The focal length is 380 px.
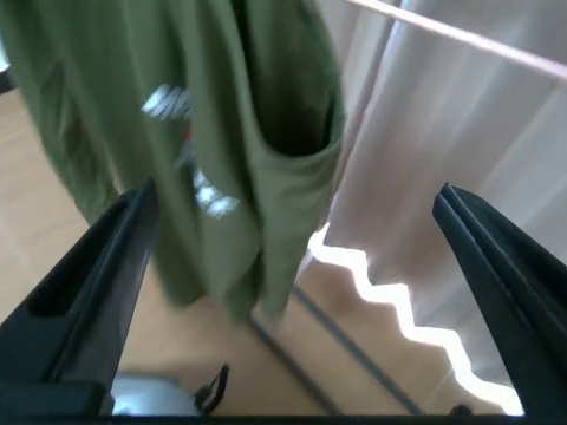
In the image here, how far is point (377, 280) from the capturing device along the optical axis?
115.9 cm

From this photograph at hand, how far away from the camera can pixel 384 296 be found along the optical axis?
45.41 inches

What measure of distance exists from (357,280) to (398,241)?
9.38 inches

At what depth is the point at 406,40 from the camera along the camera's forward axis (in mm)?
657

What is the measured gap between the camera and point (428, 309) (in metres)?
1.087

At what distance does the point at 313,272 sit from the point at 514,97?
74.2cm

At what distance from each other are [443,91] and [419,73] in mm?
53

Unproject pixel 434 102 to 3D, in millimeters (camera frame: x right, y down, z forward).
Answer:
(272, -199, 701)

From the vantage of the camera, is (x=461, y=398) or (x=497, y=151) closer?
(x=497, y=151)

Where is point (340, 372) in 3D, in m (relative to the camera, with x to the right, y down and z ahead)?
(0.152, 0.426, 1.021)

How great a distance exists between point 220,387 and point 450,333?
644 millimetres

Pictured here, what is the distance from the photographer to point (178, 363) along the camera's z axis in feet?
3.341

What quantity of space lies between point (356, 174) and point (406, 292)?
0.397 m

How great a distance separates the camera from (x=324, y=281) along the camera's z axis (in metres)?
1.171

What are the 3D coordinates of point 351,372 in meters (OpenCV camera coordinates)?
(0.181, 0.426, 1.023)

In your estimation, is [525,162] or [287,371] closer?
[525,162]

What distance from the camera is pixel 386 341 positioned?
1077 millimetres

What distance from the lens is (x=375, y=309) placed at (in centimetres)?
113.2

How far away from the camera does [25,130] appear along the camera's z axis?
1482 mm

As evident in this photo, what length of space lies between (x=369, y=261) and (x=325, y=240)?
15.9 cm
